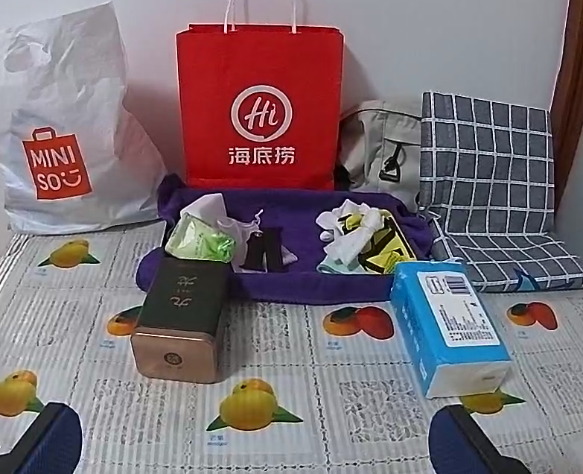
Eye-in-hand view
<question>How far away does the surface at (13, 119) sit from the point where this was shot (meters)? Return JSON.</question>
<answer>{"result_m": 0.501}</answer>
<question>How far away does the surface at (207, 203) sit from the point where this was shot (meters)? Return JSON.</question>
<answer>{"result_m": 0.601}</answer>
<question>How far away does the surface at (30, 217) sit from the point where this was shot (meters)? Return JSON.</question>
<answer>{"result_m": 0.598}</answer>
<question>How far away does the surface at (63, 23) sit from the point where this was shot (meters)? Return JSON.</question>
<answer>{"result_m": 0.438}</answer>
<question>How far away does the surface at (565, 193) sit from the point where this was shot (meters)? Return JSON.</question>
<answer>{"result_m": 0.841}</answer>
<question>How far away does the surface at (153, 428) sit from the point where this was shot (meters)? Return JSON.</question>
<answer>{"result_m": 0.377}</answer>
